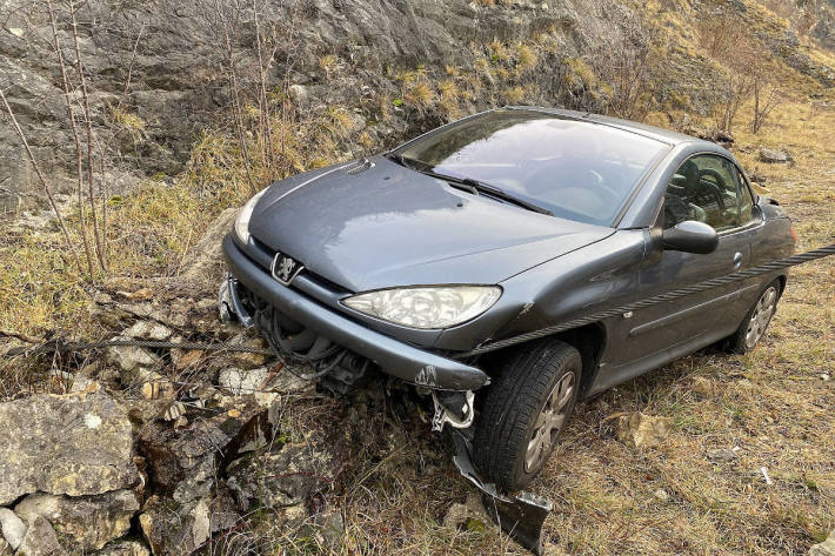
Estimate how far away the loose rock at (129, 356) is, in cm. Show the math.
Edge pixels: (115, 337), (158, 367)
Real size ≈ 23.2 cm
Size in the image = √((158 - 115)² + (367 - 337)²) = 52 px
Focal length ≈ 610 px
Depth = focal length × real size / size in the image = 610 × 23.2 / 52 = 272.2 cm
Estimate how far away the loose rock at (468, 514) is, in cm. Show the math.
Edge pixels: (443, 524), (493, 524)
Real size ≈ 20.2 cm
Size in the image = 493 - 443 = 50 px
Depth = focal length × real size / size in the image = 610 × 20.2 / 50 = 246.4 cm
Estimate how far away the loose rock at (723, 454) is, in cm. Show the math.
Edge pixels: (706, 455), (736, 455)
Real size ≈ 15.7 cm
Size in the image = 736 - 706 = 30 px
Depth = focal length × real size / size in the image = 610 × 15.7 / 30 = 319.2 cm
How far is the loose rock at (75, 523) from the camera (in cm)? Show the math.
Edge pixels: (12, 510), (139, 504)
Real size ≈ 39.6 cm
Size in the image = √((139 - 12)² + (510 - 504)²) = 127 px
Depth = focal length × real size / size in the image = 610 × 39.6 / 127 = 190.2 cm
